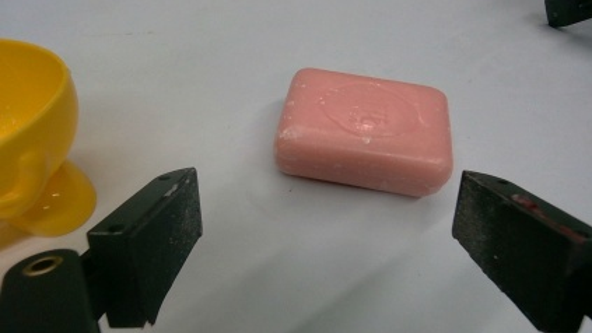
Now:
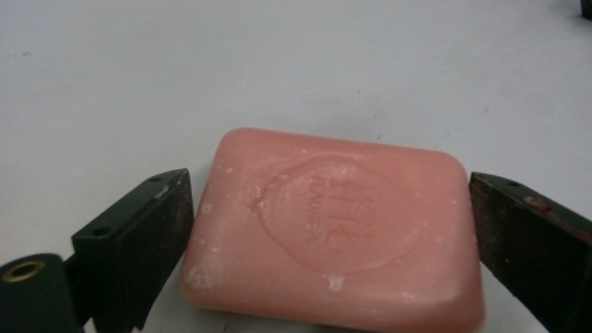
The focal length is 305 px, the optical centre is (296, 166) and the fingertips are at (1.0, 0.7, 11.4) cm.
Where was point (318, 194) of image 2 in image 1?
[356, 100]
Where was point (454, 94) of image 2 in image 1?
[447, 70]
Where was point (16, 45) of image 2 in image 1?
[143, 26]
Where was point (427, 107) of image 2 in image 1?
[427, 76]
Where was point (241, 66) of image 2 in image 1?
[297, 44]
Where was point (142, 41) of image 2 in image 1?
[228, 26]
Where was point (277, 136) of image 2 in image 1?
[328, 73]
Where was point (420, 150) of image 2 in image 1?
[419, 87]
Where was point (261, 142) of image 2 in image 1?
[318, 74]
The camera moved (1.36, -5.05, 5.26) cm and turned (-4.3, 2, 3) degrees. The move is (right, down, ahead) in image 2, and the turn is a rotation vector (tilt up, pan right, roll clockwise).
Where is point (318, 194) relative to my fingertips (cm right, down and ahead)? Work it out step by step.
Match in image 1: (356, 100)
Lens distortion: small
With the camera's turn undone = (356, 100) rotated by (4.3, -2, -3) degrees = (342, 73)
Parallax in y = 73 - 194 = -121 px
Pixels from centre = 73 - 166 = -93 px
Depth = (focal length * move down - pixels from centre * move ahead) / parallax = (305 * (-5.05) - (-93) * 5.26) / (-121) = (-1540.25 - (-489.18)) / (-121) = -1051.07 / (-121) = 8.7 cm
Right of the camera = (x - centre x) * depth / focal length = (318 - 296) * 8.7 / 305 = 0.6 cm
Down from the camera = (y - centre y) * depth / focal length = (194 - 166) * 8.7 / 305 = 0.8 cm
Offset = (right, down, depth) - fingertips = (0.6, 0.8, 8.7) - (1.0, 0.7, 11.4) = (-0.4, 0.1, -2.7) cm
Between the fingers? maybe
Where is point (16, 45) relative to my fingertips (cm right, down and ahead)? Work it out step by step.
Match in image 1: (143, 26)
Lens distortion: small
With the camera's turn undone = (143, 26) rotated by (4.3, -2, -3) degrees = (115, 3)
Parallax in x = 115 - 16 = 99 px
Pixels from centre = 115 - 296 = -181 px
Depth = (focal length * move right - pixels from centre * move ahead) / parallax = (305 * 1.36 - (-181) * 5.26) / 99 = (414.8 - (-952.06)) / 99 = 1366.86 / 99 = 13.8 cm
Right of the camera = (x - centre x) * depth / focal length = (16 - 296) * 13.8 / 305 = -12.7 cm
Down from the camera = (y - centre y) * depth / focal length = (45 - 166) * 13.8 / 305 = -5.5 cm
Offset = (right, down, depth) - fingertips = (-12.7, -5.5, 13.8) - (1.0, 0.7, 11.4) = (-13.7, -6.2, 2.4) cm
Between the fingers? no
